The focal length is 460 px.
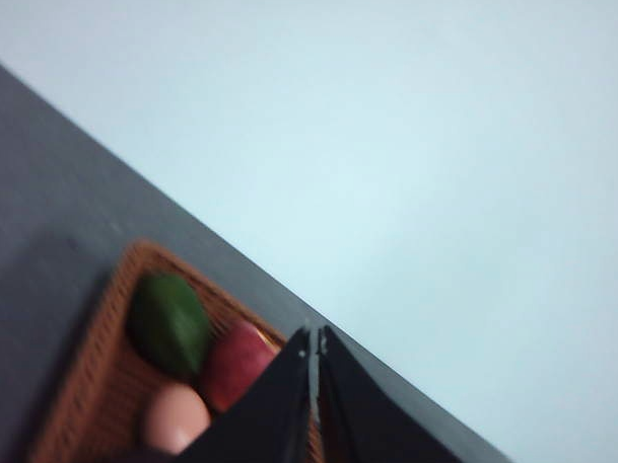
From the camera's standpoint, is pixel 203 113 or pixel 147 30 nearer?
pixel 147 30

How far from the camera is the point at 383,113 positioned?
712 millimetres

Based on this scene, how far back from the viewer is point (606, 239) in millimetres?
862

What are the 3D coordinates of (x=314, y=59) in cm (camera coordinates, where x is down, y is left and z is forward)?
(-24.9, -0.7, 66.6)

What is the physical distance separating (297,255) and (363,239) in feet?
0.391

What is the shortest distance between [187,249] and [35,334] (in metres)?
0.305

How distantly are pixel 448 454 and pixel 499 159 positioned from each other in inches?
30.54

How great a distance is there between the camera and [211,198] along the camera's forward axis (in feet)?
2.423

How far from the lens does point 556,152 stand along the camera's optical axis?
77.6cm

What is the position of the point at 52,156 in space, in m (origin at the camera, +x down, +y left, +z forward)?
(-0.086, 0.292, 0.534)

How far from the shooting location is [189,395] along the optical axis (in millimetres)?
317

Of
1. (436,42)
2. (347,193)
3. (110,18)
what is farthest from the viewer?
(347,193)

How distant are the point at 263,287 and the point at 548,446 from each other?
0.820 meters

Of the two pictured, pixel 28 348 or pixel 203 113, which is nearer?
pixel 28 348

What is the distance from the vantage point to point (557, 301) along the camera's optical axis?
35.63 inches

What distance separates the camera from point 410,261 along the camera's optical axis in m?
0.834

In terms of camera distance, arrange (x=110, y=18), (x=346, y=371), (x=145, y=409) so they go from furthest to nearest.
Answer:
(x=110, y=18) > (x=145, y=409) > (x=346, y=371)

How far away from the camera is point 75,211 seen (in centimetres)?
48.1

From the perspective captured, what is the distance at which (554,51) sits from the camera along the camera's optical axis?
708 mm

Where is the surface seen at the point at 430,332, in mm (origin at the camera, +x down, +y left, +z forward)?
(198, -238, 898)

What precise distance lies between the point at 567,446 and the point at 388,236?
2.408 feet

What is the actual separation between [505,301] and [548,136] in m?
0.322

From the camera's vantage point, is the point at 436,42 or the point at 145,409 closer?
the point at 145,409
